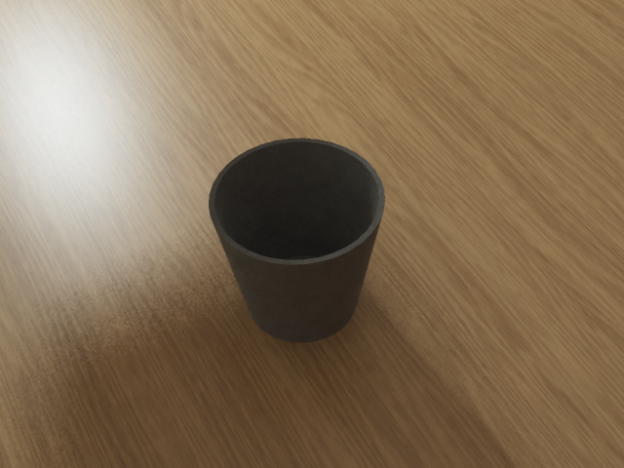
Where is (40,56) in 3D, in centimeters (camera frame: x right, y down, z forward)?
(-20.1, -13.2, 72.8)

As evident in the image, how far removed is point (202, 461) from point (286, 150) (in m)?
0.17

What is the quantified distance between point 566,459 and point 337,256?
155 millimetres

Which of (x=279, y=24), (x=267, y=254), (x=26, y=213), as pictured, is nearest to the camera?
(x=267, y=254)

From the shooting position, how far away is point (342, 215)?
1.815 feet

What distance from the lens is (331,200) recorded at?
55.2cm

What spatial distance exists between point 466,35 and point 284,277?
324mm

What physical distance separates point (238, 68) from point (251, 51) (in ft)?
0.07

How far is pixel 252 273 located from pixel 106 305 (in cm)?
11.6

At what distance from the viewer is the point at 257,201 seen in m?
0.55

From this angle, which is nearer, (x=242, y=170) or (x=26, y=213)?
(x=242, y=170)

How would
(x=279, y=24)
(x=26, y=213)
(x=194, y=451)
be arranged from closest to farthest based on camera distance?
(x=194, y=451), (x=26, y=213), (x=279, y=24)

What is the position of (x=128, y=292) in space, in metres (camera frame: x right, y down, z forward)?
(-0.107, 0.034, 0.573)

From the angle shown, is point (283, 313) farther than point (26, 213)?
No

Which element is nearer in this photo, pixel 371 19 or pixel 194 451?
pixel 194 451

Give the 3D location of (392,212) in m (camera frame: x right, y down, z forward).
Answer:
(0.050, -0.014, 0.611)

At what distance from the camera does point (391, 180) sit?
0.63m

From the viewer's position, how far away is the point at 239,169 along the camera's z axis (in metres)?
0.53

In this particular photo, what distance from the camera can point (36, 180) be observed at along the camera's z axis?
638mm

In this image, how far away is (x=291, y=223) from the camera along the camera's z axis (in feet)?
1.86

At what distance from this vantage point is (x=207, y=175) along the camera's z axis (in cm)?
63.7

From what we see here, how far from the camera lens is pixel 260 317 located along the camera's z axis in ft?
1.76

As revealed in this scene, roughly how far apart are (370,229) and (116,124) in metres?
0.26
